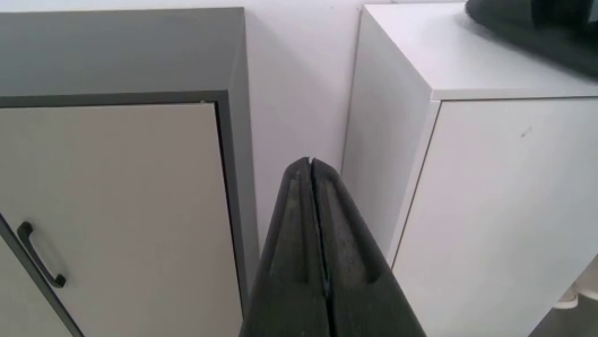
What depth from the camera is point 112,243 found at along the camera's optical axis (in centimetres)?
40.5

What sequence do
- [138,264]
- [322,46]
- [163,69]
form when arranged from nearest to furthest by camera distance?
[163,69], [138,264], [322,46]

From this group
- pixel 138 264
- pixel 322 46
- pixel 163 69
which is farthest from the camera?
pixel 322 46

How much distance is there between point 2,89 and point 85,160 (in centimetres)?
8.5

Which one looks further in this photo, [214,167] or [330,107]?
[330,107]

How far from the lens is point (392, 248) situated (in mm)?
438

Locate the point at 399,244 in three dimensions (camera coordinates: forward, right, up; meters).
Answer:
(0.435, 0.114, -0.088)

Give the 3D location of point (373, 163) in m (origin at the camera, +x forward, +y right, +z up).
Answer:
(0.501, 0.096, 0.006)

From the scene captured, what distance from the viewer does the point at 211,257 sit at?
1.398 feet

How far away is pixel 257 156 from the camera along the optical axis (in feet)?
2.27

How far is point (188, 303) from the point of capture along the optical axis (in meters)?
0.48

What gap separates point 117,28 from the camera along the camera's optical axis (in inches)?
17.48

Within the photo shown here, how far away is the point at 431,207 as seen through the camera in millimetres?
398

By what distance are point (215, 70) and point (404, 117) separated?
188 millimetres

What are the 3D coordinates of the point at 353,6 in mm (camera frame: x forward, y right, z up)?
(546, 75, 228)

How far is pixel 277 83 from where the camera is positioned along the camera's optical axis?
61.0cm

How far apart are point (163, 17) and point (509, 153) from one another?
1.408 feet

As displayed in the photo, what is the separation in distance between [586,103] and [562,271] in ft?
0.84

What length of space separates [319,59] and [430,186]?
0.971 ft

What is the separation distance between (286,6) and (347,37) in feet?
0.33

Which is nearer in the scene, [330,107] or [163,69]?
[163,69]

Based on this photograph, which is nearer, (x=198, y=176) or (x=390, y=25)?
(x=198, y=176)

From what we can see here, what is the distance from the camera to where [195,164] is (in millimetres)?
343
